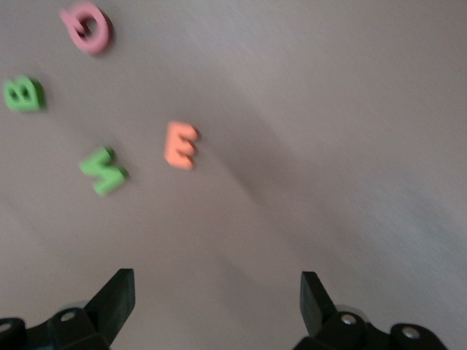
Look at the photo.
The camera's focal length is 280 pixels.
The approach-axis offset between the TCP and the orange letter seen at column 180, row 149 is 2.4 inches.
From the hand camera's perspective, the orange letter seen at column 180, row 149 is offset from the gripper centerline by 3.1 inches up.
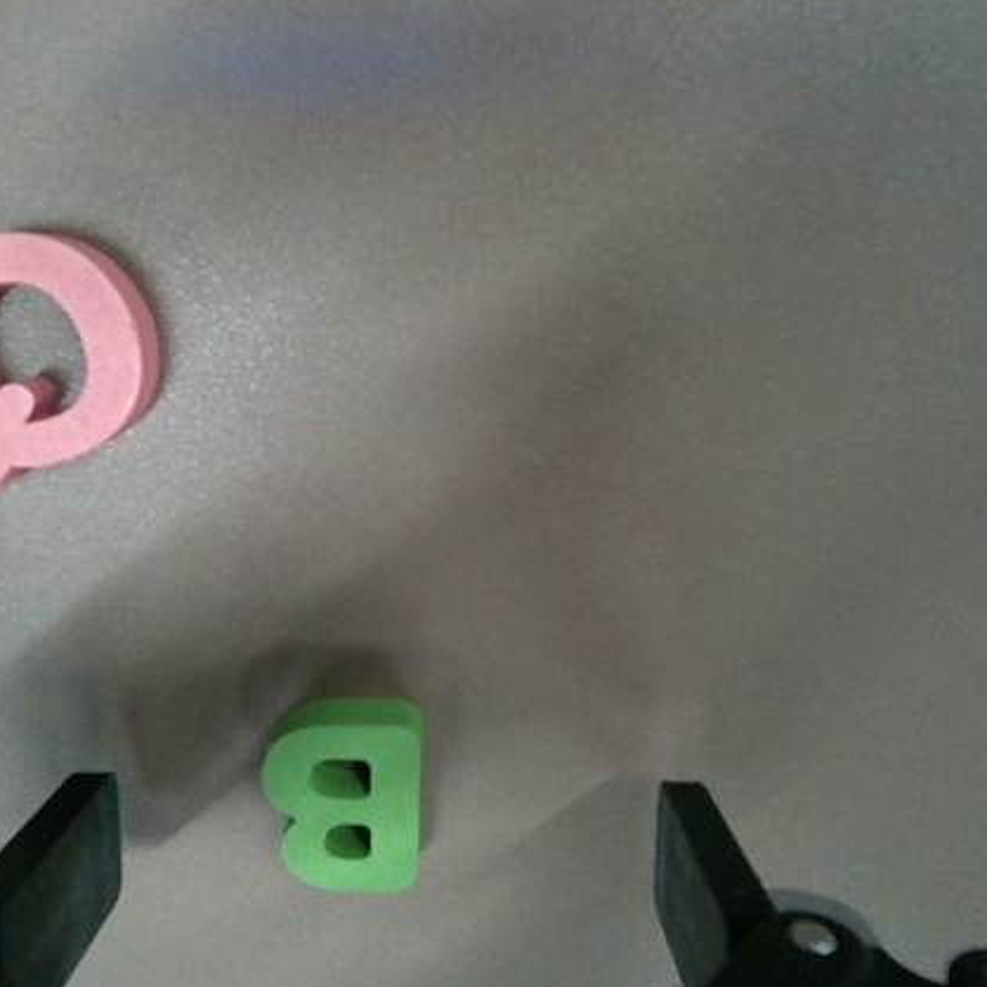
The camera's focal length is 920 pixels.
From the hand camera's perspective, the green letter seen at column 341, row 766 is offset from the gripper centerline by 0.6 inches up.
